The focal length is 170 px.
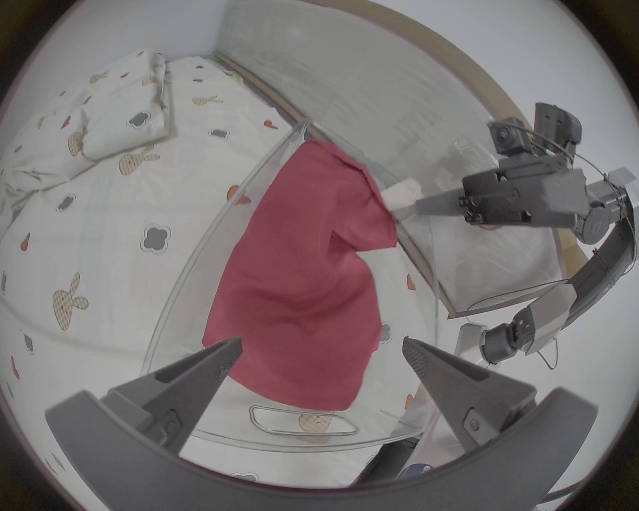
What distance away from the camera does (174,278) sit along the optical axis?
0.186 metres

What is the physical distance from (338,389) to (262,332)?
0.088m

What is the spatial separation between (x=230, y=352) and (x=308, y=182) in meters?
0.163

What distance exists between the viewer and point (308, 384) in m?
0.129

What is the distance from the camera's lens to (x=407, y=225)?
399 millimetres

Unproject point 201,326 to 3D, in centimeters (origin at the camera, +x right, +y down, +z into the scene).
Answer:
(-15.0, 8.8, 18.4)

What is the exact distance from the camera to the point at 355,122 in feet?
1.091

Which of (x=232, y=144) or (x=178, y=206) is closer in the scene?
(x=178, y=206)

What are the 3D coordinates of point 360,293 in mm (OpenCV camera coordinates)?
(47, 42, 191)

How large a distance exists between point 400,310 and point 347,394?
0.845 ft

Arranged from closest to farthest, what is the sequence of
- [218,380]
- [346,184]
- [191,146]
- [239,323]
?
[218,380], [239,323], [346,184], [191,146]

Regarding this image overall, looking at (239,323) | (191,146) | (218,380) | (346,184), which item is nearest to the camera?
(218,380)

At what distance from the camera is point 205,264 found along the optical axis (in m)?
0.213

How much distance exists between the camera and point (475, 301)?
355mm

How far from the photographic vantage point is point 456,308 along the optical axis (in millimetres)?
406

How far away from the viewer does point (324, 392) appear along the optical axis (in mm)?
130

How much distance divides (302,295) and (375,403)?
272 millimetres

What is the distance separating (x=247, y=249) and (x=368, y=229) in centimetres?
15.1

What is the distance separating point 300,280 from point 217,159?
0.981 ft

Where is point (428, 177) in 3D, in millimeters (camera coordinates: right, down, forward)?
(225, -163, 300)

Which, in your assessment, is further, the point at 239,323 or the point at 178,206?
the point at 178,206

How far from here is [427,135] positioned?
0.841ft

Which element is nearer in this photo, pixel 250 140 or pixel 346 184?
pixel 346 184
